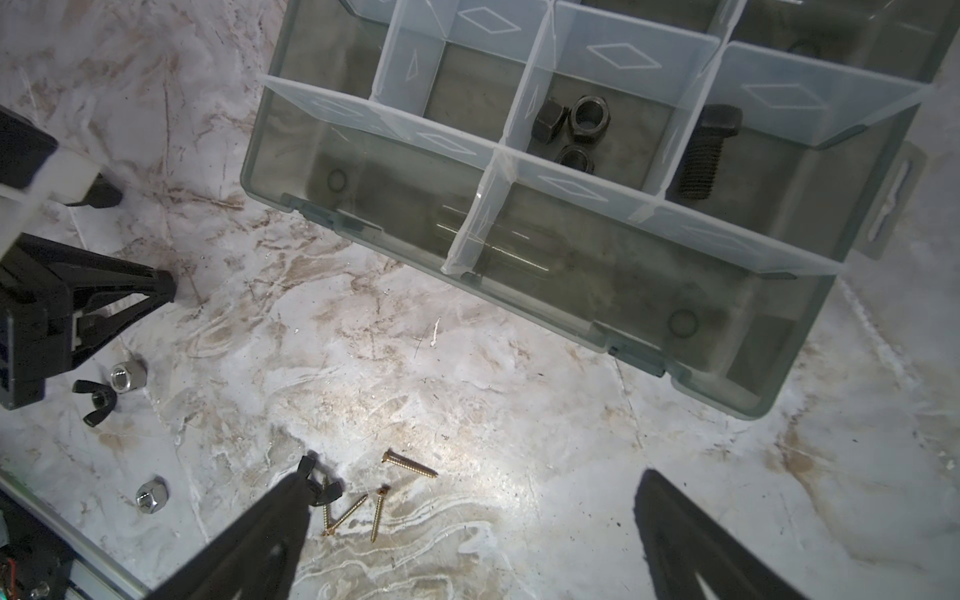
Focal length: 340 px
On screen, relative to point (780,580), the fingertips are higher.
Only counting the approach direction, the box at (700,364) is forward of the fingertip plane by 9.3cm.
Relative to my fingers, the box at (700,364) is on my right.
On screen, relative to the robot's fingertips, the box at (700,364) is higher.
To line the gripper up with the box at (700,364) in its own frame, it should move 13.2cm to the right and 3.1cm down.
